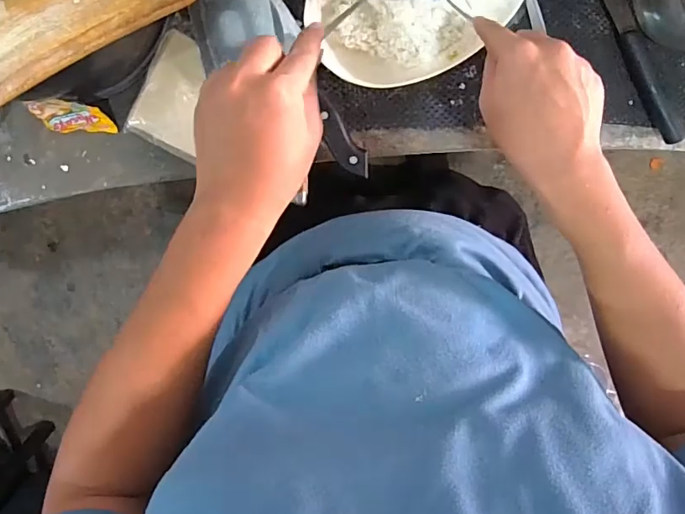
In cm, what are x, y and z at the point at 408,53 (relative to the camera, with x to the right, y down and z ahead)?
(6.0, -18.5, 44.2)

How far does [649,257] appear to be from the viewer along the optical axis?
28.9 centimetres

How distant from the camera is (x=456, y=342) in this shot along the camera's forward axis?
0.928ft

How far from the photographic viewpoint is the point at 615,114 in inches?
18.36

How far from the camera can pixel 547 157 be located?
0.969 ft

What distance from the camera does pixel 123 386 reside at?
288 millimetres

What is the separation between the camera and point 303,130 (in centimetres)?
30.4

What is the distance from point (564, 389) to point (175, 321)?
0.757 ft

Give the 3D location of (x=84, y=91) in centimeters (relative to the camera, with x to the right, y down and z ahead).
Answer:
(-26.4, -17.6, 46.8)

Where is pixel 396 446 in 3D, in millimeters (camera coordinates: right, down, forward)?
(25, 86, 223)

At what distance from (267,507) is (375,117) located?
1.256 ft

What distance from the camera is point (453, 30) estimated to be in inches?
16.75

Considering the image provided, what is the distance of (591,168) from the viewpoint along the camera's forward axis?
0.293m

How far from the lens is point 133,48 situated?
44.4 cm

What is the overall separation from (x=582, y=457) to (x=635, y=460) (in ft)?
0.120
